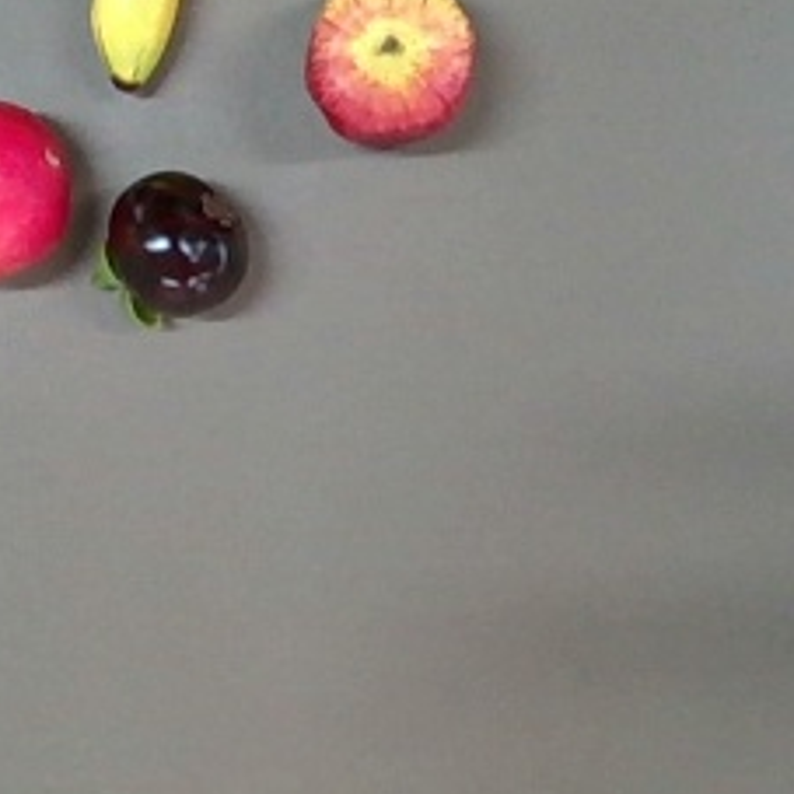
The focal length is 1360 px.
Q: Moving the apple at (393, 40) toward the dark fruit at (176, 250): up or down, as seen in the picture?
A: down
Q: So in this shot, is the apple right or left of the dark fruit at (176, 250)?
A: right
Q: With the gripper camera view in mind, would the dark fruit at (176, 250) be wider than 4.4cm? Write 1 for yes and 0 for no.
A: 1
